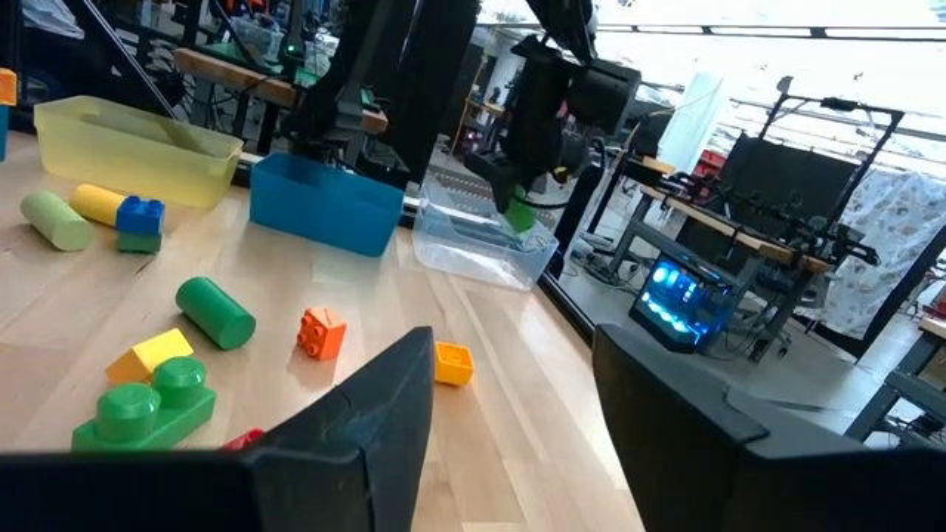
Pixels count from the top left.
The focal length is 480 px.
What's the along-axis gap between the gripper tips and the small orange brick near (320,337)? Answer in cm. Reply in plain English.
Only counting the approach direction, the small orange brick near (320,337) is forward of the fingertip plane by 23.7 cm.
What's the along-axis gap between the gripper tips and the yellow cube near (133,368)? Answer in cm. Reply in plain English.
Only counting the approach direction, the yellow cube near (133,368) is forward of the fingertip plane by 14.1 cm.
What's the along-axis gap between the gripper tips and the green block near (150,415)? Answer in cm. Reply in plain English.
Only counting the approach direction, the green block near (150,415) is forward of the fingertip plane by 10.5 cm.
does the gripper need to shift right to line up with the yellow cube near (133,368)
no
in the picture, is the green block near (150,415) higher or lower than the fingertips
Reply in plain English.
The green block near (150,415) is lower in the picture.
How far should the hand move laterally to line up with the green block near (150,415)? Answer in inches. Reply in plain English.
The TCP must translate sideways to align with the green block near (150,415), by 6.7 in to the left.
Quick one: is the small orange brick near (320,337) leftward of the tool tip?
yes
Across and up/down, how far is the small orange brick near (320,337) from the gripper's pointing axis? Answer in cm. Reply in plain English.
The in-plane displacement from the gripper axis to the small orange brick near (320,337) amounts to 12.3 cm to the left and 12.9 cm down.
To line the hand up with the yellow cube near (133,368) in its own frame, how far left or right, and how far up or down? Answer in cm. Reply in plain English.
To line the gripper up with the yellow cube near (133,368) in its own frame, it should move 20.1 cm to the left and 9.6 cm down.
